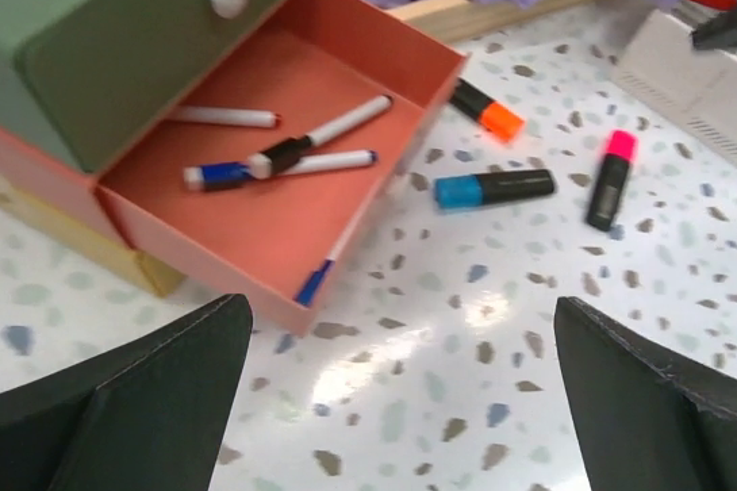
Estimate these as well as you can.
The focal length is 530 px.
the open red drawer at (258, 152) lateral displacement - 8.7 centimeters to the left
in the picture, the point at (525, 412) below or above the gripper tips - below
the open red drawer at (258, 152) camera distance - 29.5 centimeters
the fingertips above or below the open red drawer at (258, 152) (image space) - below
